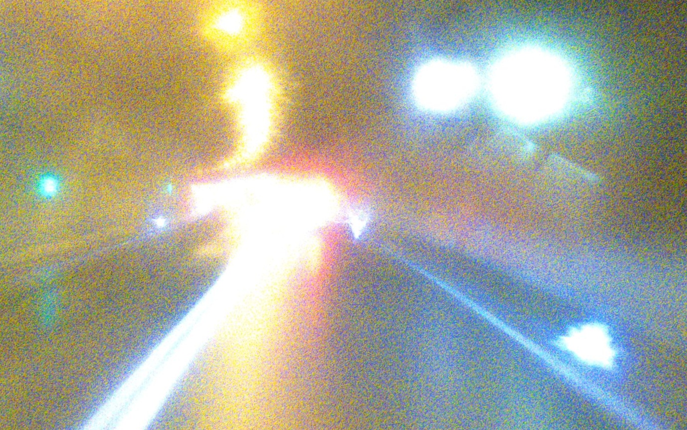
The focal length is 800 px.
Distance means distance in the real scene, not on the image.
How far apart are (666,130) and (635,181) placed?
943 millimetres

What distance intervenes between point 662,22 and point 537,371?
13.0 ft

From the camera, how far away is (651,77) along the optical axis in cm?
924

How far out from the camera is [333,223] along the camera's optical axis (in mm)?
29339

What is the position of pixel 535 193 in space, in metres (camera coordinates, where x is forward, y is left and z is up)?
(13.82, -3.29, 0.36)

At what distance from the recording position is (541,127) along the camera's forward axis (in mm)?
13527

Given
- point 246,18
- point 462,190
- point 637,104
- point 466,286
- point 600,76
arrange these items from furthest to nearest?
1. point 462,190
2. point 246,18
3. point 466,286
4. point 600,76
5. point 637,104

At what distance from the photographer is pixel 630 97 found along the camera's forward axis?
982 cm

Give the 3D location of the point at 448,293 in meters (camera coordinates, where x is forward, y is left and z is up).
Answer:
(12.31, -1.61, -1.14)

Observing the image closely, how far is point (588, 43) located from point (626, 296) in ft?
11.0

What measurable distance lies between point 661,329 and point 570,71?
4.47 m

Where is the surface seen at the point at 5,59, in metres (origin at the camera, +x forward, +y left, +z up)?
(16.36, 6.95, 3.05)

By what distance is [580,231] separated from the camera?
11848 millimetres

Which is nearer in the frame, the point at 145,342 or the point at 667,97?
the point at 145,342

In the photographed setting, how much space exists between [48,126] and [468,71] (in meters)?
10.4

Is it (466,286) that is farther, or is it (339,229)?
(339,229)

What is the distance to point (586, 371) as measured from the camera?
7.09 metres

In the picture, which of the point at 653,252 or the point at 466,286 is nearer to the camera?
the point at 653,252

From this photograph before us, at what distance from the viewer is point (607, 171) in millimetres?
10500

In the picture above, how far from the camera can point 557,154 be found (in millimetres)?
12809

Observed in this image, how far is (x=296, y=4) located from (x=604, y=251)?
8.37 meters

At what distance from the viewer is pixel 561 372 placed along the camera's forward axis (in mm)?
7206

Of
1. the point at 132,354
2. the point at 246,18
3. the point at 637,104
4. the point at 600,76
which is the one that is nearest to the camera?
the point at 132,354
